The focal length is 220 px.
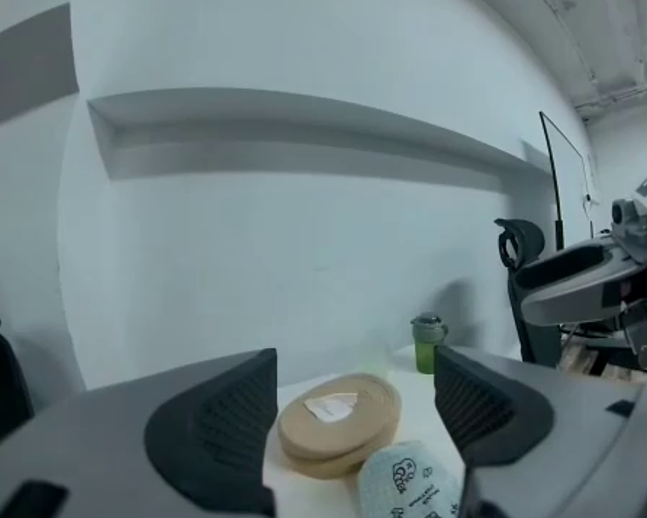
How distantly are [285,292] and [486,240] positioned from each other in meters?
0.968

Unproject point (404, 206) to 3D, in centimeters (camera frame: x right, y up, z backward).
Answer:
(28.5, 18.7, -73.0)

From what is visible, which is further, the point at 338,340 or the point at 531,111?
the point at 531,111

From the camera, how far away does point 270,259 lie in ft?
1.973

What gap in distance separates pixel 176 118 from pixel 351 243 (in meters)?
0.617

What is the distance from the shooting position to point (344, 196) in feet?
2.165

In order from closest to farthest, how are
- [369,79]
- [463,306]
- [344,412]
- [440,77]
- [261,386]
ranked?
1. [261,386]
2. [344,412]
3. [369,79]
4. [440,77]
5. [463,306]

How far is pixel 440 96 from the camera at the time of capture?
58.1 cm

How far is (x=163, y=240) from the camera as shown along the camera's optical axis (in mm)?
515

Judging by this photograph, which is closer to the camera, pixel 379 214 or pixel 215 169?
pixel 215 169

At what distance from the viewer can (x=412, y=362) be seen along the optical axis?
1.860 ft

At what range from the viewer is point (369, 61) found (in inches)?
19.42

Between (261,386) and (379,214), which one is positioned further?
(379,214)

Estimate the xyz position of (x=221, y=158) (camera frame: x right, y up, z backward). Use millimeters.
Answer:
(-285, 267, -547)

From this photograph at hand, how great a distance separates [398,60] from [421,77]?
0.333 ft

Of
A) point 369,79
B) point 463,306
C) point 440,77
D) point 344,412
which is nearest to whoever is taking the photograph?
point 344,412

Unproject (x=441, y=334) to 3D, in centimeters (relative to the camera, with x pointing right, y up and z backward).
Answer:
(28.4, -19.1, -47.5)

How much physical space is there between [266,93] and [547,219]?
2.067 metres

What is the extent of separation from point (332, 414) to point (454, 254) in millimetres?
782

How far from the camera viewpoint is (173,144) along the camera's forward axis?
1.655 ft

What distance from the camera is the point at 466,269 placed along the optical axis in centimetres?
84.9

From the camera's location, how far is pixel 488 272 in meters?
0.906

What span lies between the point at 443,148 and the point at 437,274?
530 mm
